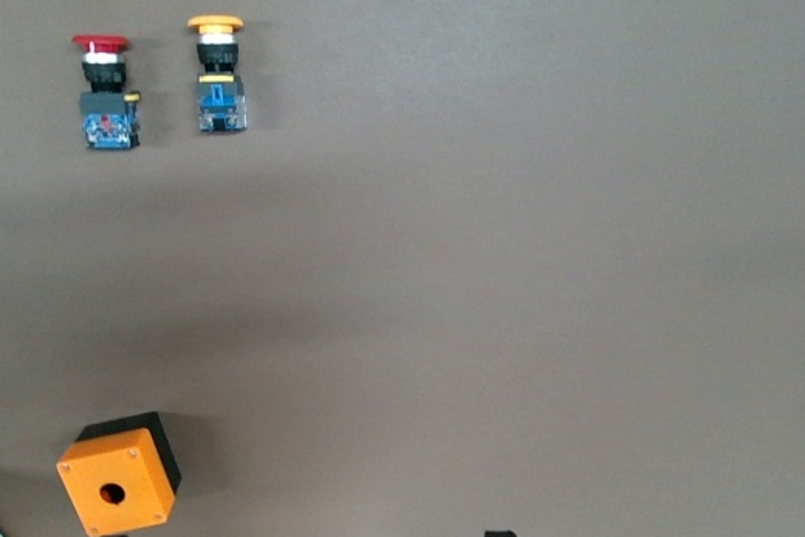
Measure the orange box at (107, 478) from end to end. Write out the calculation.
Actual span ≈ 9.3 cm
Edge pixels: (65, 488), (175, 463)
Apparent span = √((175 - 65)² + (488 - 463)²) = 113 px
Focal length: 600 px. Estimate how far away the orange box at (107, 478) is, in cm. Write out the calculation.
Distance = focal length × actual span / apparent span = 600 × 9.3 / 113 = 49.4 cm
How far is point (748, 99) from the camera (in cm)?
47.0
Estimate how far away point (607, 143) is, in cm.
47.8
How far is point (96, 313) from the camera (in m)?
0.51
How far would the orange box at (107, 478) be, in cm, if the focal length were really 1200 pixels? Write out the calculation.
Distance = focal length × actual span / apparent span = 1200 × 9.3 / 113 = 98.8 cm
